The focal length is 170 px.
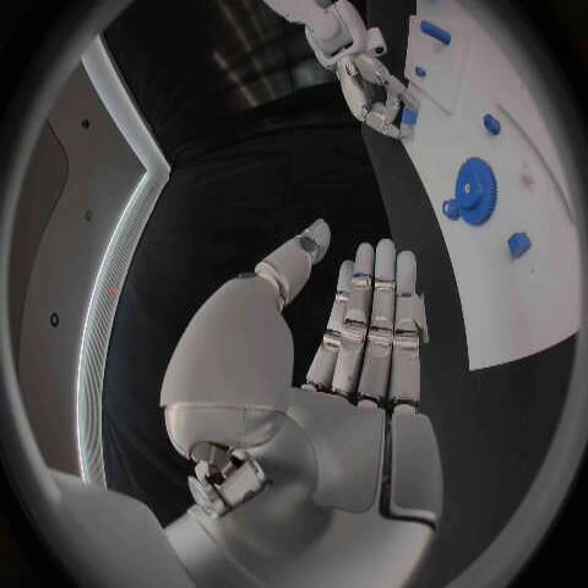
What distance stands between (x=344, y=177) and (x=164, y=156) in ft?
5.830

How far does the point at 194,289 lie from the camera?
78.9 centimetres

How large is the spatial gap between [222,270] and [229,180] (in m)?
0.650

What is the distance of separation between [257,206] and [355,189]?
60.7 centimetres

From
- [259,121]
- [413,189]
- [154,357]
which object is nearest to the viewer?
[413,189]

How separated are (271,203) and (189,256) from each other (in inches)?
21.81

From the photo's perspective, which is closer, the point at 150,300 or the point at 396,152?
the point at 396,152

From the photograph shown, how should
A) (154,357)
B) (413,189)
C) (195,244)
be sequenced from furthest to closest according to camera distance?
(195,244) > (154,357) > (413,189)

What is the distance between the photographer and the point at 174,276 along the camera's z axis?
2.739ft

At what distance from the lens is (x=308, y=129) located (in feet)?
4.141

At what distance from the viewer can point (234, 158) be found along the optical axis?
1203mm

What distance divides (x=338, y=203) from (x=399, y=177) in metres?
0.612

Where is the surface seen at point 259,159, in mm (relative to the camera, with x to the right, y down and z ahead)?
(-292, -844, 1144)

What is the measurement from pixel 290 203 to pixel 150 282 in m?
0.989

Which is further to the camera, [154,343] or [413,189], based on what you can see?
[154,343]

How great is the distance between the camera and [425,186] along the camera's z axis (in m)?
0.220

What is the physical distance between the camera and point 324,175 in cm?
99.5

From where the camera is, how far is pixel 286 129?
4.144 ft

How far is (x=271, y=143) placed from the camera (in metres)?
1.220

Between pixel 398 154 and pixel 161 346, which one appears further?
pixel 161 346

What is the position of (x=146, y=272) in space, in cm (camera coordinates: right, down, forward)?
(-103.2, -11.9, 87.7)

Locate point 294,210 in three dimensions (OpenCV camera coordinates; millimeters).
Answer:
(-10, -380, 907)

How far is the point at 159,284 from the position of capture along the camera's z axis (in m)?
0.826
